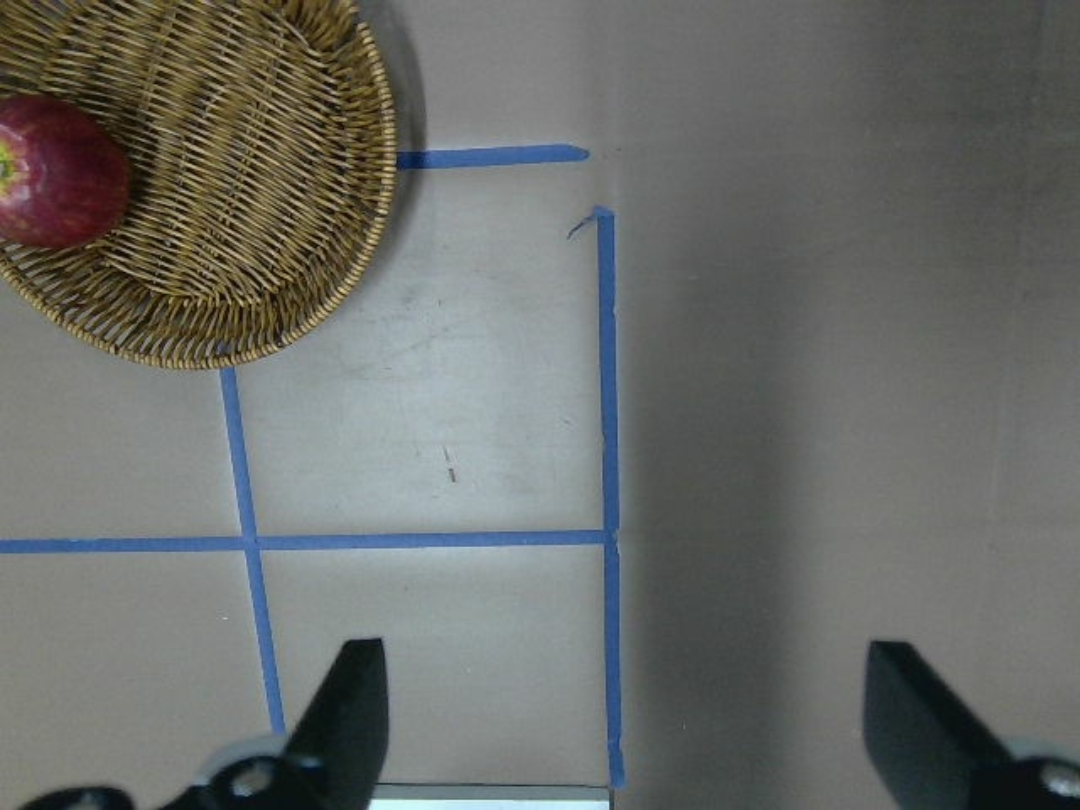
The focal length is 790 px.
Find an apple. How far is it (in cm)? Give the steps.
Location: (64, 172)
Edges: (64, 102), (64, 247)
Span in pixels = 247 − 102 = 145 px
Actual span ≈ 6.9 cm
Distance = focal length × actual span / span in pixels = 790 × 6.9 / 145 = 37.6 cm
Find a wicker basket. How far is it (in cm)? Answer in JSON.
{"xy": [248, 108], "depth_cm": 41.4}
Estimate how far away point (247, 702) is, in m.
0.522
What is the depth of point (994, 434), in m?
0.453
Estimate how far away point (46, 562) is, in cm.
50.0
